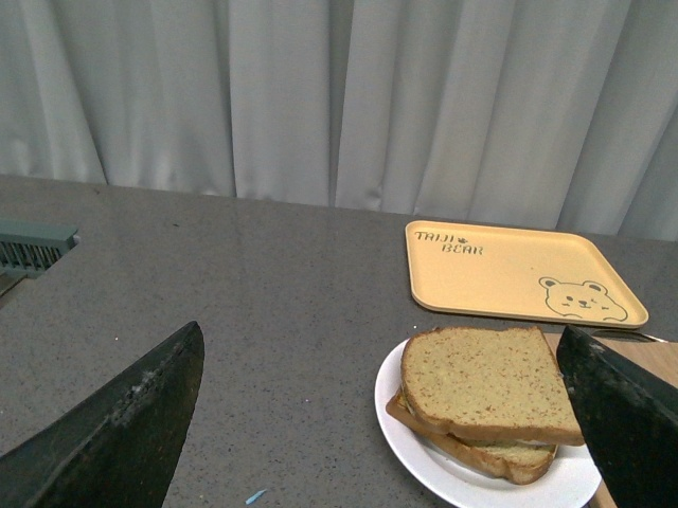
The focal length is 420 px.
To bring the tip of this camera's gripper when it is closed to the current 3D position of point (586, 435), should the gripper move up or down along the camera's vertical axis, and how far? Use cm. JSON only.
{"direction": "down", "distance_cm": 1.9}

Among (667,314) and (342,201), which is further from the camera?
(342,201)

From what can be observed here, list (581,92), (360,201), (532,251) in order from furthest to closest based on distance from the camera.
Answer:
1. (360,201)
2. (532,251)
3. (581,92)

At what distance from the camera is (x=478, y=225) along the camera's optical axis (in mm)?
728

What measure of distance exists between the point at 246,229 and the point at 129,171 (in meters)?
0.285

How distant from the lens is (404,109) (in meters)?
0.662

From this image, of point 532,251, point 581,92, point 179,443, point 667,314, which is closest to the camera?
point 179,443

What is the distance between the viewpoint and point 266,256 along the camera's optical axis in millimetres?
624

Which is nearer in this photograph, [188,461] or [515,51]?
[188,461]

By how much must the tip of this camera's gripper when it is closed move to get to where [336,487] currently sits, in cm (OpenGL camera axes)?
(-1.2, -16.5, -23.8)

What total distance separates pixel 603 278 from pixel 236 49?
0.646m

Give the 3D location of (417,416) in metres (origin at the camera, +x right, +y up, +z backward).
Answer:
(0.063, -0.125, -0.337)

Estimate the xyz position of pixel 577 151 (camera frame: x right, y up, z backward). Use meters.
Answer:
(0.380, 0.172, -0.666)

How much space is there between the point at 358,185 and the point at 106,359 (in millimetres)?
466

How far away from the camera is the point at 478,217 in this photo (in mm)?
751

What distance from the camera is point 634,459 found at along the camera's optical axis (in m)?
0.076

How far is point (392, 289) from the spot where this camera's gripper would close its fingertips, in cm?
47.9

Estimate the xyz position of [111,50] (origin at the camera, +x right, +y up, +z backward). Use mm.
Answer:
(-361, 335, -668)

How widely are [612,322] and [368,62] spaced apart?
0.488 metres

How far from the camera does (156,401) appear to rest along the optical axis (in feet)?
0.252

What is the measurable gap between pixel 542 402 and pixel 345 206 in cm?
48.9

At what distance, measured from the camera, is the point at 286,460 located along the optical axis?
357mm

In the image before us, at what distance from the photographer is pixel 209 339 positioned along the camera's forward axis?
47.5cm

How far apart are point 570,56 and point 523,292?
1.122ft

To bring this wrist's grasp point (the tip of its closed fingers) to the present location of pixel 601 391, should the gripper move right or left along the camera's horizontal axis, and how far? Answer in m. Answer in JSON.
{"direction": "right", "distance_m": 0.042}

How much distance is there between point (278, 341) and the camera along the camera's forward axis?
477 millimetres

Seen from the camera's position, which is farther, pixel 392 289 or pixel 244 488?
pixel 392 289
